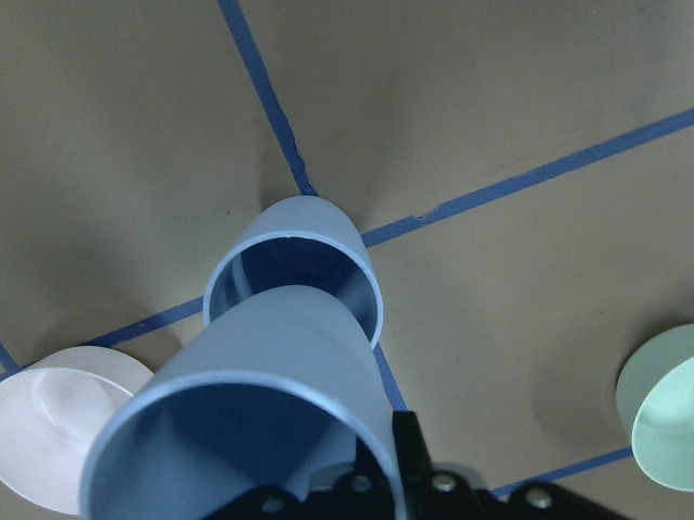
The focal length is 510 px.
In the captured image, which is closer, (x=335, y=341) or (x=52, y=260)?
(x=335, y=341)

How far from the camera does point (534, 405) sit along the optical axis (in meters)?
0.37

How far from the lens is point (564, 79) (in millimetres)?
285

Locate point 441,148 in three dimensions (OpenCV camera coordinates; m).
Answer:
(0.056, -0.066, 0.299)

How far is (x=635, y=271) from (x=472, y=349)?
4.63 inches

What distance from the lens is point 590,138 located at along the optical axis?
298 millimetres

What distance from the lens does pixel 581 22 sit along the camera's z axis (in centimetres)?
27.4

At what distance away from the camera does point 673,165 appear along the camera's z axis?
30.4cm

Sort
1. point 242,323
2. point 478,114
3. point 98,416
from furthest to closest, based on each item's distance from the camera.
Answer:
point 98,416 > point 478,114 > point 242,323

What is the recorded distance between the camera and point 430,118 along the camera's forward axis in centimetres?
29.2

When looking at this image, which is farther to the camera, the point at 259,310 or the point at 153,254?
the point at 153,254

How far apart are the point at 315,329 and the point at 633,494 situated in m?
0.38

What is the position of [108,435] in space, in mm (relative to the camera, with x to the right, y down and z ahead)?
(-58, 43, 123)

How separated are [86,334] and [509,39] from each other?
324 mm

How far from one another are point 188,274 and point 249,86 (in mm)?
125

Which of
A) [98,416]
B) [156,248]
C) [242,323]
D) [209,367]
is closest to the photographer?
[209,367]

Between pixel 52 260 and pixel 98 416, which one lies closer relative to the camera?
pixel 52 260

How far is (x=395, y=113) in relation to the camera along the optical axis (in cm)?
29.1

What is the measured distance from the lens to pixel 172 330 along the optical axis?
34.2 centimetres

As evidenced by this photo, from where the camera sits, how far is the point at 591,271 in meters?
0.33

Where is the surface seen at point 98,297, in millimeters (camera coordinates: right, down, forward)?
(-164, 25, 333)

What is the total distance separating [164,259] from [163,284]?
0.059 feet

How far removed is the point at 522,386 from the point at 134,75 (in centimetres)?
32.2
